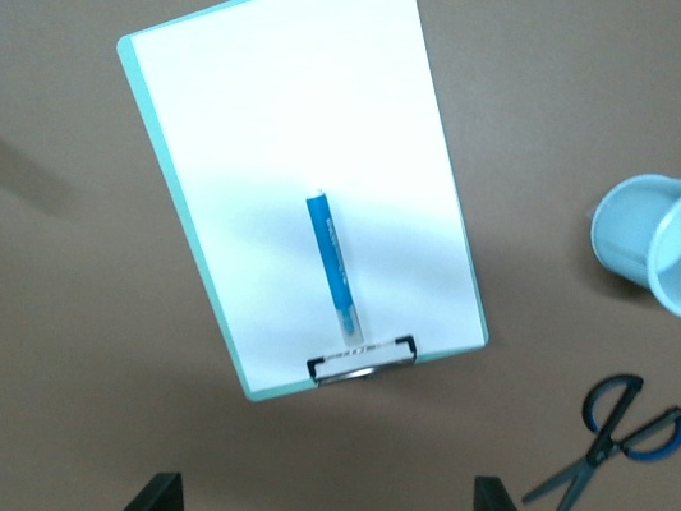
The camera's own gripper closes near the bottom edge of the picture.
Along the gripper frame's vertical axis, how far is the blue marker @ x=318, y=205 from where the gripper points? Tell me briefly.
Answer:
Shift 114 millimeters up.
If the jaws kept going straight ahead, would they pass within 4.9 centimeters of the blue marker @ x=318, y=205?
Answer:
no
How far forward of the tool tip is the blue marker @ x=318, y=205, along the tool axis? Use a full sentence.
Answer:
Depth-wise, along the approach, the blue marker @ x=318, y=205 lies in front of the fingers by 239 millimeters.
